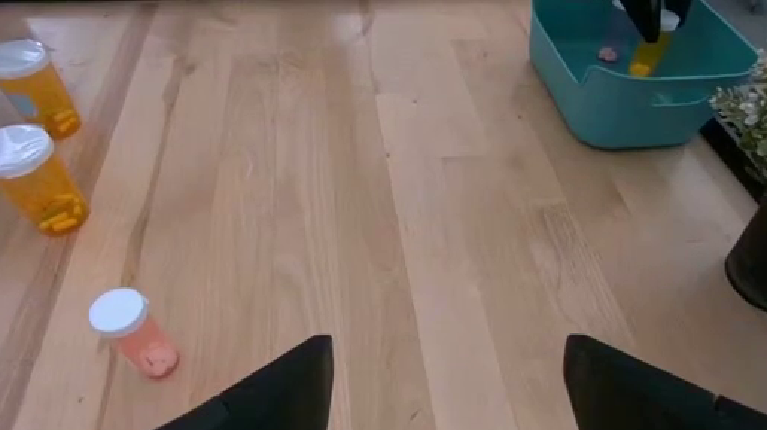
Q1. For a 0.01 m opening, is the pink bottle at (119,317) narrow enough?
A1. No.

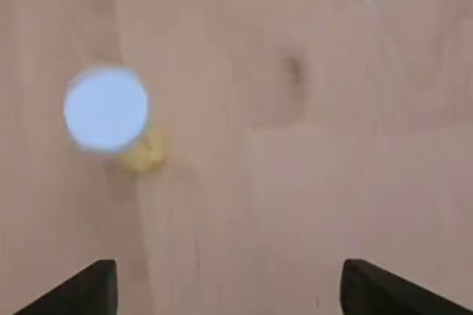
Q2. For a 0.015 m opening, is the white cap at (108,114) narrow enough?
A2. No.

